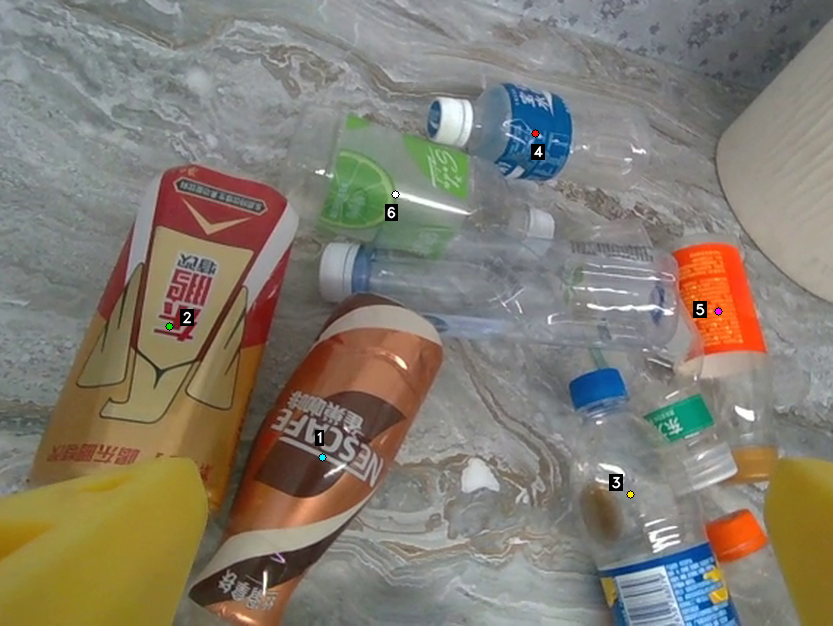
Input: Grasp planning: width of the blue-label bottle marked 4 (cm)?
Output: 5.8
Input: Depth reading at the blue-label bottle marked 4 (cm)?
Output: 37.3
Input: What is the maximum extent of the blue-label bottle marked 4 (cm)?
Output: 15.8
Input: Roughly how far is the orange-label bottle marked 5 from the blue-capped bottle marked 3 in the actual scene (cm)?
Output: 13.4
